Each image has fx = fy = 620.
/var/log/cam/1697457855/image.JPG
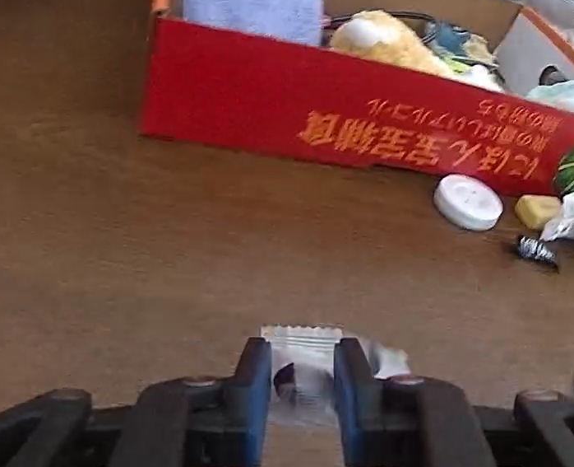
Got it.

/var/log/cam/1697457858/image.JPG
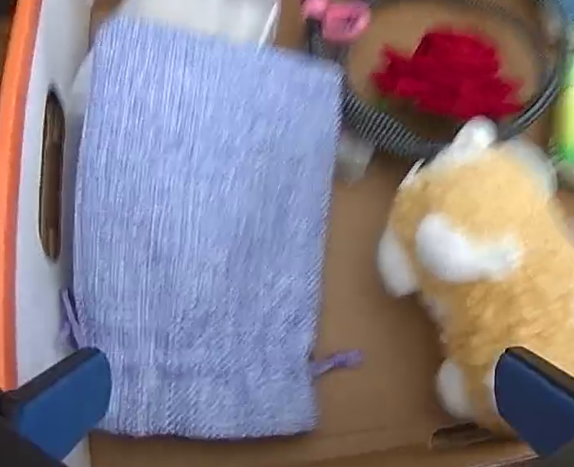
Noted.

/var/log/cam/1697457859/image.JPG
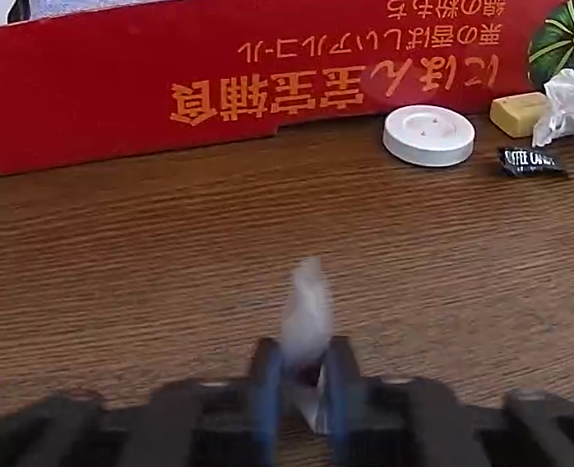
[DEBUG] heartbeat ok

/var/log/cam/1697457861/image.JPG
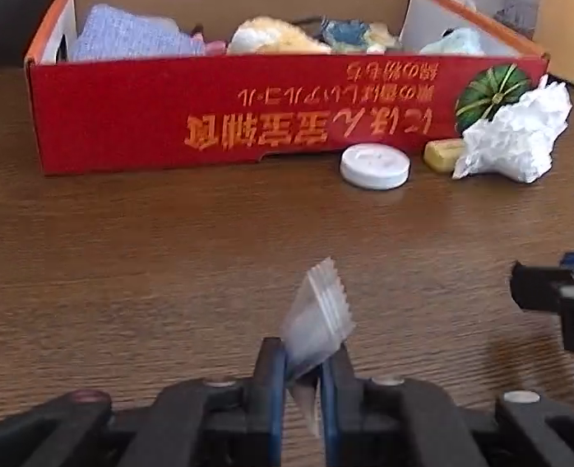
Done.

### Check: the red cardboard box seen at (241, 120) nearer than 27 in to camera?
Yep.

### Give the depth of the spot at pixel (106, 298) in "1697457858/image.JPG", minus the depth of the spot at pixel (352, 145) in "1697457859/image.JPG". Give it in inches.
-2.9

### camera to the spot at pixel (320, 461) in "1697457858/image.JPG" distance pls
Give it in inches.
8.3

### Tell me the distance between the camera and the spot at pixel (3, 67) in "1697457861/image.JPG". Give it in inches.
19.9

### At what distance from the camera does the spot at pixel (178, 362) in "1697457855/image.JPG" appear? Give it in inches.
8.8

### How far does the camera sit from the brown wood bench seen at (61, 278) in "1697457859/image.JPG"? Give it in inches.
8.2

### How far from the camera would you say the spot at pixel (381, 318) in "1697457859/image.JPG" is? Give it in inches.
7.6

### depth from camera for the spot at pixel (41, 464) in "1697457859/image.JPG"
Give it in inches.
2.9

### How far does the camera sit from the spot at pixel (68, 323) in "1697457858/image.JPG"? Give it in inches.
7.7

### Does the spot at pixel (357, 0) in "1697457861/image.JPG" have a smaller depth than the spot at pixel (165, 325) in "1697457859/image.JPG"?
Nope.

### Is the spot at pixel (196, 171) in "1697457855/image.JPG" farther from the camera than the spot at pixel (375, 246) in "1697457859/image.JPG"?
Yep.

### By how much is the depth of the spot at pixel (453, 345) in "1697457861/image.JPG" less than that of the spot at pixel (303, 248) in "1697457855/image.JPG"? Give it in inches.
1.7

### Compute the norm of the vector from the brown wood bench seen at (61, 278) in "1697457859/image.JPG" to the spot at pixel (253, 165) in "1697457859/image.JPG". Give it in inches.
3.7

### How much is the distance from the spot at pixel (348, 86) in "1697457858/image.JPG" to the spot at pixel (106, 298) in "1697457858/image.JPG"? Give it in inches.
5.1

